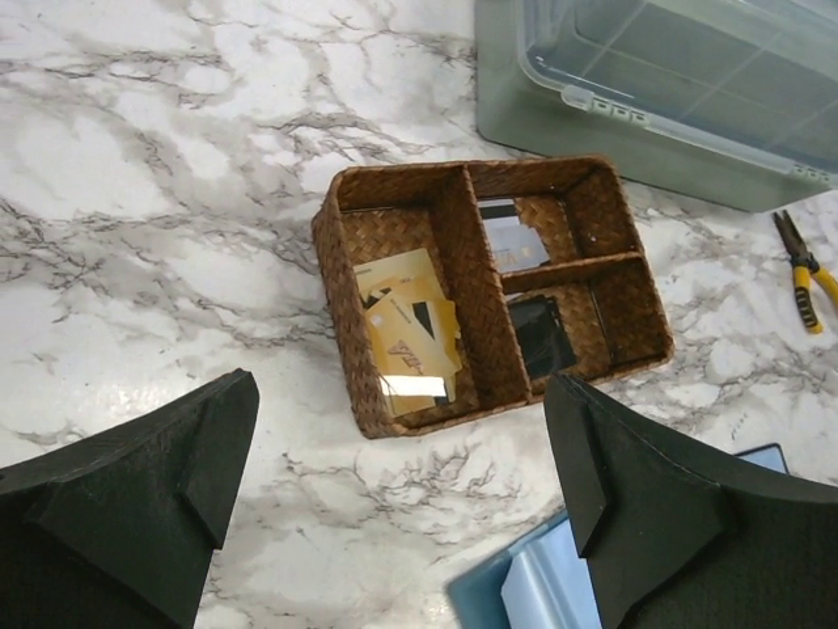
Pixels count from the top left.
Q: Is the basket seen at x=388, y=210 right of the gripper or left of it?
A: That's left.
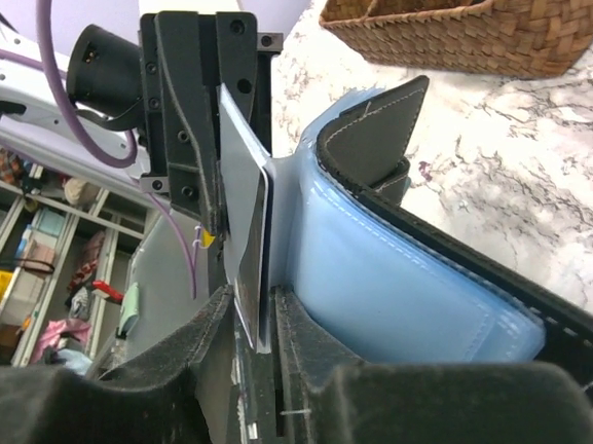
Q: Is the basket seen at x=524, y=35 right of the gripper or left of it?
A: That's right.
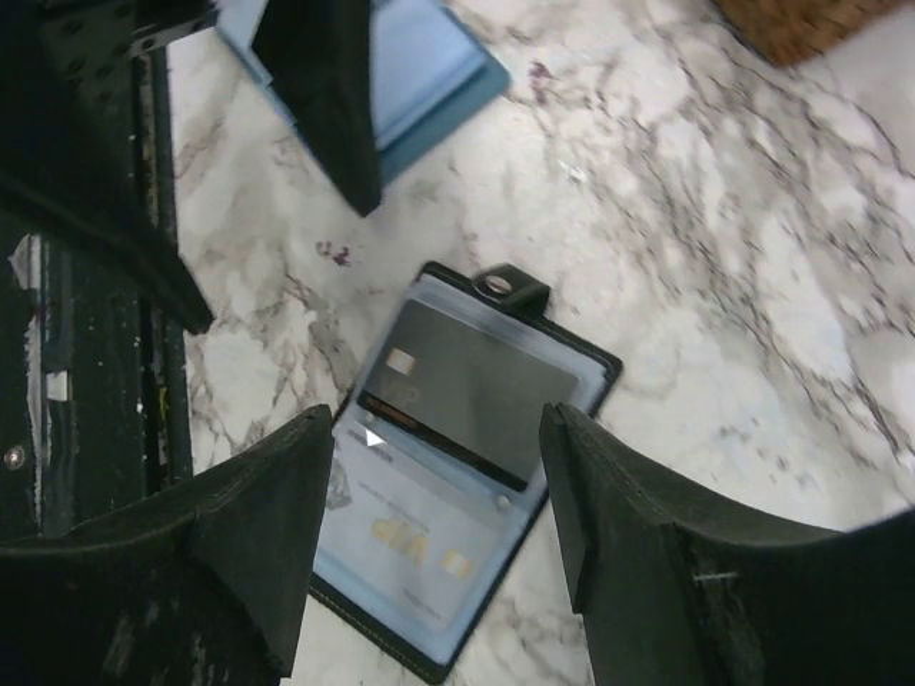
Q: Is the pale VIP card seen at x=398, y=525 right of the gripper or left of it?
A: That's left.
